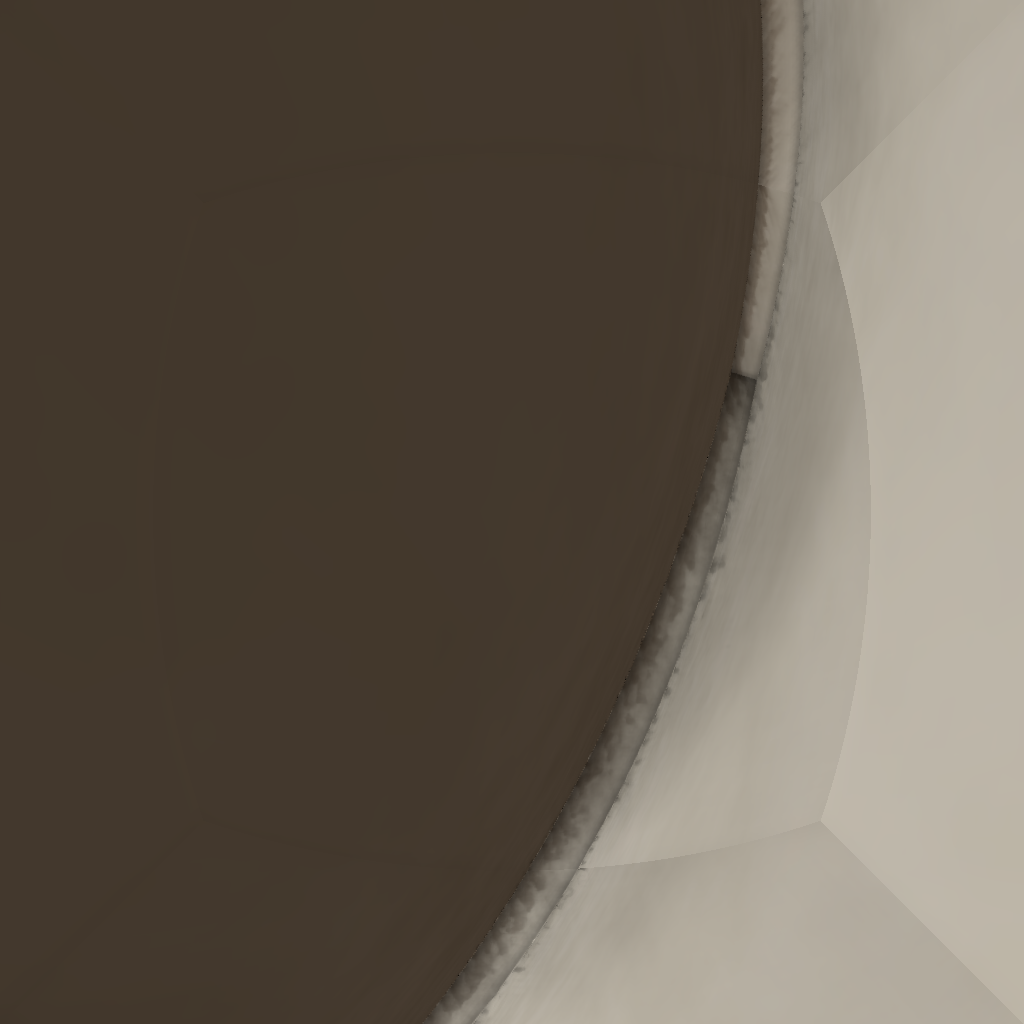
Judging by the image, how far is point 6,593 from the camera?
2.5cm

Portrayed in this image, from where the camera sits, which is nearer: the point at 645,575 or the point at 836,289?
the point at 836,289

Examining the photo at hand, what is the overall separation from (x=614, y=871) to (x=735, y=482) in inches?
63.09

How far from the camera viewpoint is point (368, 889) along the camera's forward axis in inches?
4.83

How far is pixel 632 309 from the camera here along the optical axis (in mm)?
179

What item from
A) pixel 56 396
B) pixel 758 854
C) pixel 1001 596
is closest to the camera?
pixel 56 396

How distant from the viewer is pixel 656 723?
1219 mm

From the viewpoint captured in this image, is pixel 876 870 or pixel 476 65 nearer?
pixel 476 65

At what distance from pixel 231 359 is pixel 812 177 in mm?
1223

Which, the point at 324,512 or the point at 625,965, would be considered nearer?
the point at 324,512

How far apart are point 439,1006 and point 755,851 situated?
1.800m

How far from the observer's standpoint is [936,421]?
5.48 inches

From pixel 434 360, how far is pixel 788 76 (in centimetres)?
193.9

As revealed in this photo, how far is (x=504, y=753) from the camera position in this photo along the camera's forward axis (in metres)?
0.228

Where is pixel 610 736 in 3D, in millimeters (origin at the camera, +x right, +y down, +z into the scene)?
(337, 768, 1409)

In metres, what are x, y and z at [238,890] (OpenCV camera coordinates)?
(-0.060, 0.083, 0.062)

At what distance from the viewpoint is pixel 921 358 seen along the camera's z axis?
161 mm

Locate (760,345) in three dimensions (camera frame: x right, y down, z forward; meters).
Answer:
(1.231, -0.825, 1.931)

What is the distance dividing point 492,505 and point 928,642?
0.159m

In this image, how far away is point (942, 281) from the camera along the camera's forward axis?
13.3cm

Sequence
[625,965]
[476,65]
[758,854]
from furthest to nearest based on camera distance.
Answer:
1. [625,965]
2. [758,854]
3. [476,65]

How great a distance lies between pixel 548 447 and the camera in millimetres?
141

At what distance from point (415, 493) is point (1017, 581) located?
0.159 meters
